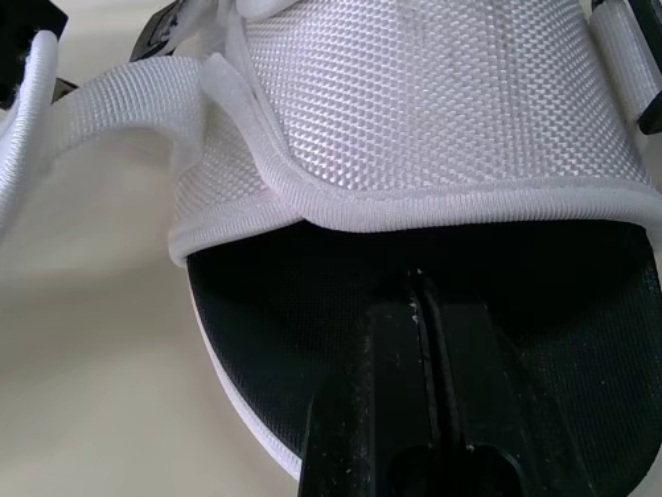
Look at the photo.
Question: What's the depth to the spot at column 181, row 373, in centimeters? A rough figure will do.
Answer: 11 cm

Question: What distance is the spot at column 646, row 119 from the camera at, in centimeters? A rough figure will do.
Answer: 10 cm

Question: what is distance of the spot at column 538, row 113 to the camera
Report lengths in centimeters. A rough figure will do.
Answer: 8 cm

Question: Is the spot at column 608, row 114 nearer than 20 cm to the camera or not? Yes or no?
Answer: Yes

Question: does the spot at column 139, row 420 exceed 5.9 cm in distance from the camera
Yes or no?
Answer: Yes

